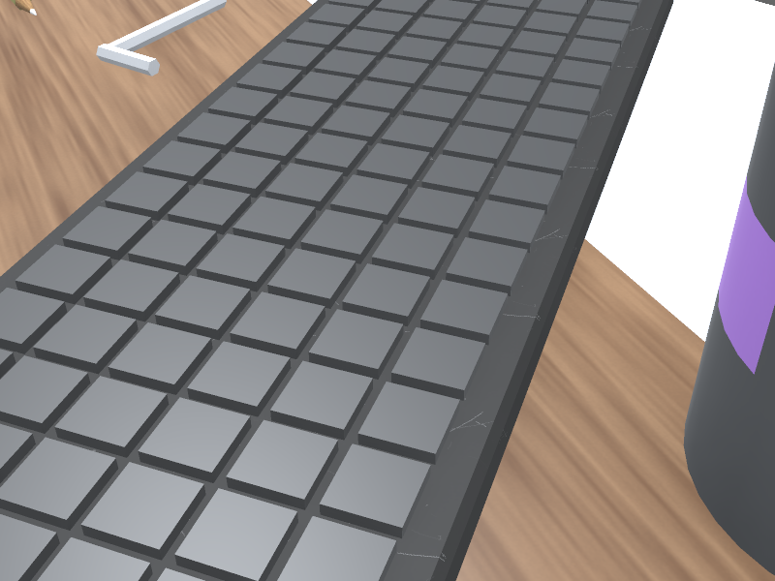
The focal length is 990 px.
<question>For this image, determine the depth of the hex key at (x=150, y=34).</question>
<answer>15.2 in</answer>
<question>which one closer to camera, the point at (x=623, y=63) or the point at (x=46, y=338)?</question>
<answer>the point at (x=46, y=338)</answer>
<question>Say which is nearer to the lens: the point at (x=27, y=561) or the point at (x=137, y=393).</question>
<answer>the point at (x=27, y=561)</answer>
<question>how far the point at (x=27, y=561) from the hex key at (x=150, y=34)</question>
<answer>10.3 in</answer>
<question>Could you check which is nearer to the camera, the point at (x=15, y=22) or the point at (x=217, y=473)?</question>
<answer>the point at (x=217, y=473)</answer>
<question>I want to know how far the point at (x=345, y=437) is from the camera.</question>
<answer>7.8 in</answer>
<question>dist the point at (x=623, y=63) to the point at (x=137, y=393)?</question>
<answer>8.4 in</answer>
